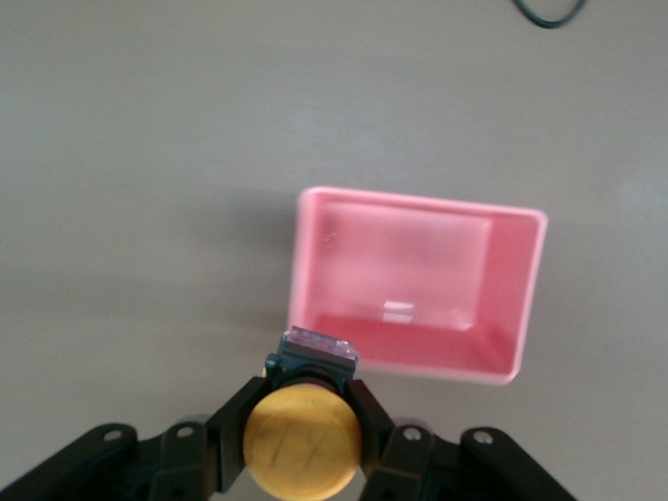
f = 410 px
Prompt: Identify the one closer to the camera: the pink bin at 419,281 or the yellow button at 302,438.
Response: The yellow button.

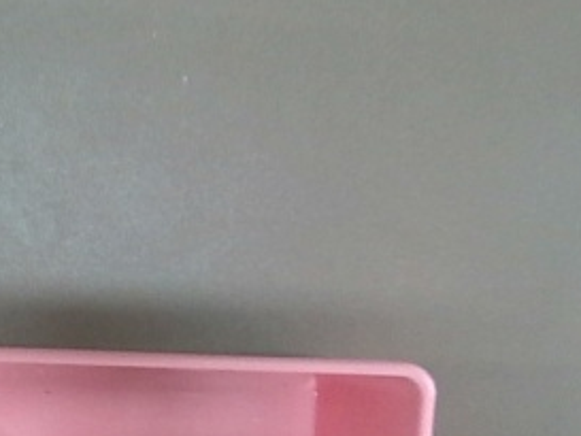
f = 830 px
Prompt: Identify the one closer to the camera: the surface at 377,388 or the surface at 371,239.
Response: The surface at 377,388.

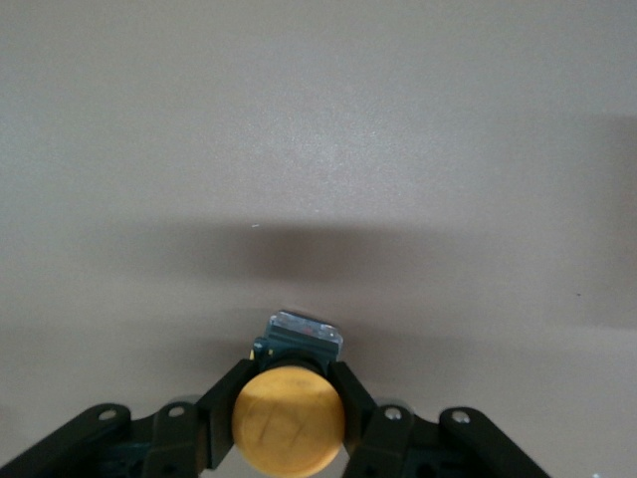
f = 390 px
Prompt: Identify the one closer to the camera: the surface at 456,291 or the yellow button at 289,418.
Response: The yellow button at 289,418.

